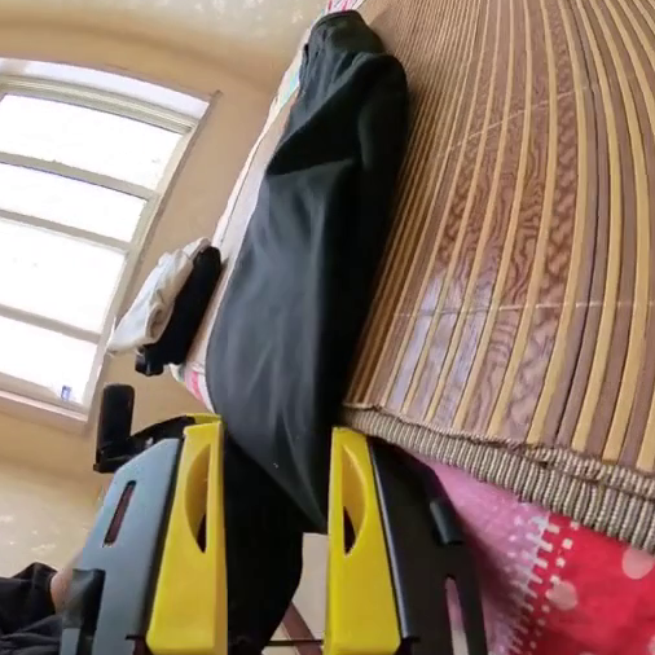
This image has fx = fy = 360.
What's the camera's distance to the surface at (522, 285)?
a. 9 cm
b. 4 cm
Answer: a
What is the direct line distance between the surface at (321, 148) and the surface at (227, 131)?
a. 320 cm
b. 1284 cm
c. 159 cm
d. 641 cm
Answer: c
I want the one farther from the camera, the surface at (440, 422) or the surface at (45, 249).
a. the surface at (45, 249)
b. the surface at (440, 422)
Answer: a
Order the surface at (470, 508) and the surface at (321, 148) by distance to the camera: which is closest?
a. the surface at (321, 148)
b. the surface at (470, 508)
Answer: b
